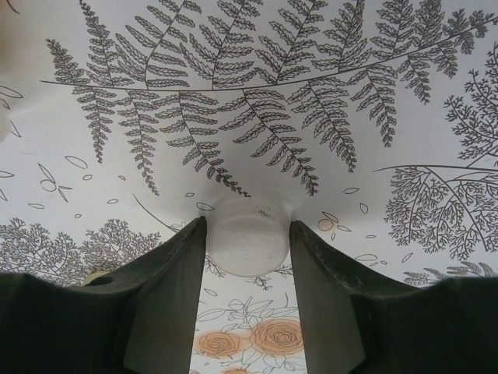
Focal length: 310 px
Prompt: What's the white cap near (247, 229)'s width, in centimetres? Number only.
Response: 3.7

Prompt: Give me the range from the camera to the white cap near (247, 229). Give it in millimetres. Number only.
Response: 137

